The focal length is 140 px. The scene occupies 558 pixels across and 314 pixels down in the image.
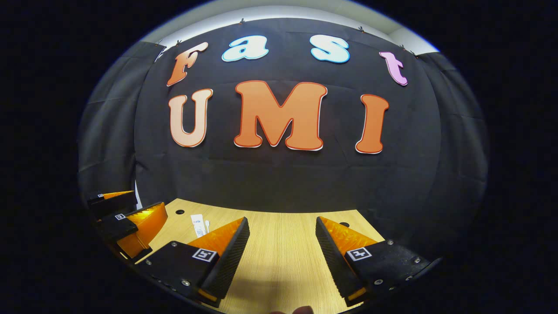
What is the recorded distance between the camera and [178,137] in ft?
1.725

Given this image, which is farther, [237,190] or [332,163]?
[237,190]

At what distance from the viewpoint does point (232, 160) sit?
0.554 metres

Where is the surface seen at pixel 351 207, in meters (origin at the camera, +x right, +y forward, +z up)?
(0.366, 0.607, -0.272)

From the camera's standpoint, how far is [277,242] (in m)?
0.431

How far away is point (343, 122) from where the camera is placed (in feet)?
1.588

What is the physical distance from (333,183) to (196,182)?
2.136 feet

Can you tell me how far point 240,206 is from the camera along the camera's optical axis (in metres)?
0.633

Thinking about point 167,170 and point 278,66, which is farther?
point 167,170

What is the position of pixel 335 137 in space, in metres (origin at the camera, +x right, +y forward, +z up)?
(0.218, 0.504, 0.102)

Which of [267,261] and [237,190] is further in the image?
[237,190]

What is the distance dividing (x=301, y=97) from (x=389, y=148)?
1.574ft

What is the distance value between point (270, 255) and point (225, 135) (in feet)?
1.740

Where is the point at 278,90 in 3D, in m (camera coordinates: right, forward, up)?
(-0.003, 0.460, 0.294)

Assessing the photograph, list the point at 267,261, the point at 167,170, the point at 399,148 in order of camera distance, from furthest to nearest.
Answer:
the point at 167,170, the point at 399,148, the point at 267,261

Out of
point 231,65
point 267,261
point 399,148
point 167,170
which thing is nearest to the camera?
point 267,261

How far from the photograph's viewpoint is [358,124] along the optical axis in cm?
48.2

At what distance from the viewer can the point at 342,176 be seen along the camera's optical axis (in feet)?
1.818

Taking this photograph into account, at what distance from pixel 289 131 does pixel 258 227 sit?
45.9 centimetres

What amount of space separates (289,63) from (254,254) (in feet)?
2.637

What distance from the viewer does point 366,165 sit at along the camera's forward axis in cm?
53.0

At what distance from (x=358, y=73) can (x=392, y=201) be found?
0.781 meters

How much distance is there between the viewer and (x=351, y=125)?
1.593 feet
